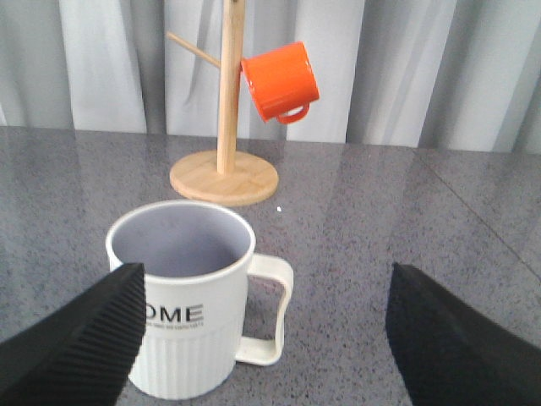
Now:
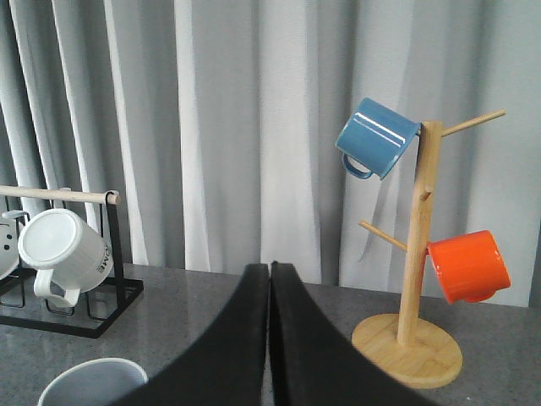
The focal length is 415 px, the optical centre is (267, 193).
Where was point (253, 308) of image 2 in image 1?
on the gripper
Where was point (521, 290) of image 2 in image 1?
[339, 127]
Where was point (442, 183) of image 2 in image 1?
[267, 13]
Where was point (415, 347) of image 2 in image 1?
[234, 173]
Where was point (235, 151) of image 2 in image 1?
out of view
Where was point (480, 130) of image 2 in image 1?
out of view
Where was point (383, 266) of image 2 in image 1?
[211, 109]
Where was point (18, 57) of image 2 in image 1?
out of view
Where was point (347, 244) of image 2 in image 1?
[171, 84]
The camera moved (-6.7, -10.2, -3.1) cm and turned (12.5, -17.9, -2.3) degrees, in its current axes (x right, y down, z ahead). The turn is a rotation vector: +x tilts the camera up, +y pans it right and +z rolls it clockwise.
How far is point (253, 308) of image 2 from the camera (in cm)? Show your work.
Match in image 1: it moves with the camera, so can't triangulate
Depth by eye ≈ 9.1 cm
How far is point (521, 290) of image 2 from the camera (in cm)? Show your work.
Match in image 1: (339, 127)
Lens distortion: small
Without the rotation = (339, 127) rotated by (-12.5, 17.9, 2.3) degrees = (485, 223)
Disparity in y = 223 − 290 = -67 px
Pixels from centre = 223 − 193 = 30 px
Depth = (focal length × move down − pixels from centre × move ahead) ÷ disparity = (415 × (-10.2) − 30 × (-3.1)) ÷ (-67) = (-4233 − (-93)) ÷ (-67) = -4140 ÷ (-67) = 61.8 cm
